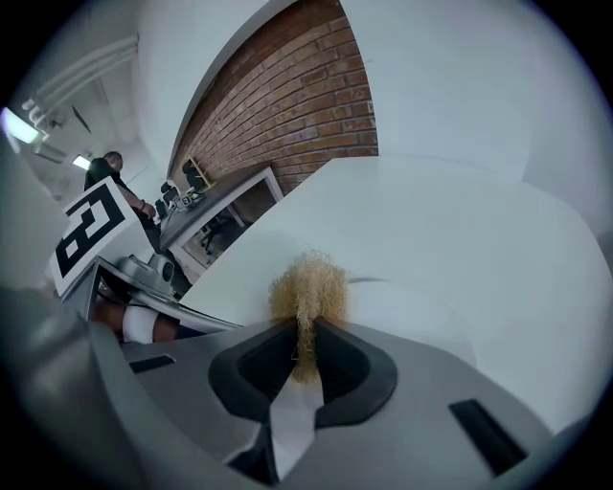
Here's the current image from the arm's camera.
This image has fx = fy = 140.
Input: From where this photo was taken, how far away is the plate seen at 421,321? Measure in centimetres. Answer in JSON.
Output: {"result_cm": 9.2}
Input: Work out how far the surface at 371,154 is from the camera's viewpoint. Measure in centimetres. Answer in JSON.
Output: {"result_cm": 51.5}
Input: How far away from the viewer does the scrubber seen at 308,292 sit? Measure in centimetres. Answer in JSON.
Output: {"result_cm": 10.6}
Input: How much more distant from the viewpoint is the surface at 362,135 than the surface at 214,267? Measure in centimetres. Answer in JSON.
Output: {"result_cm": 25.7}
